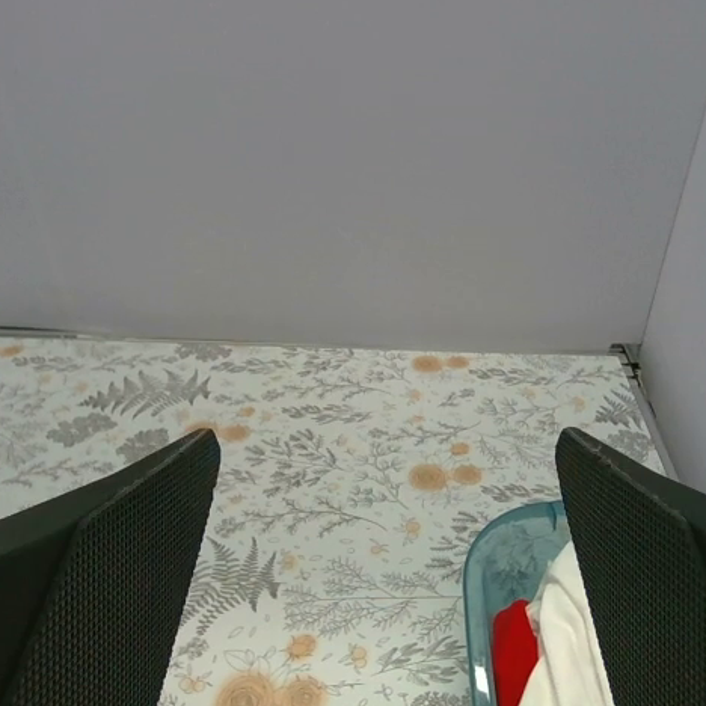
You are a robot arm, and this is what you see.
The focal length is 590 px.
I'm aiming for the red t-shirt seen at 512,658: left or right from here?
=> right
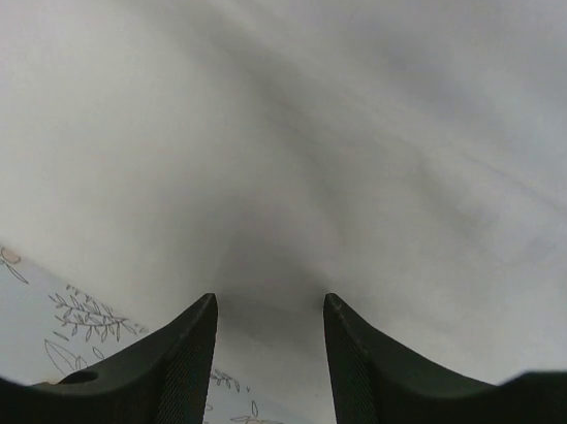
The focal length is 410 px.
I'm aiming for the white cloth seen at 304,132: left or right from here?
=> right
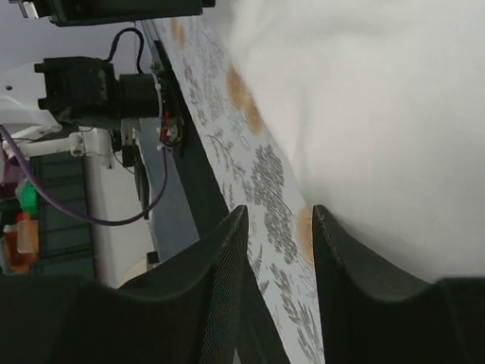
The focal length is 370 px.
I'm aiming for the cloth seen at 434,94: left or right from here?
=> right
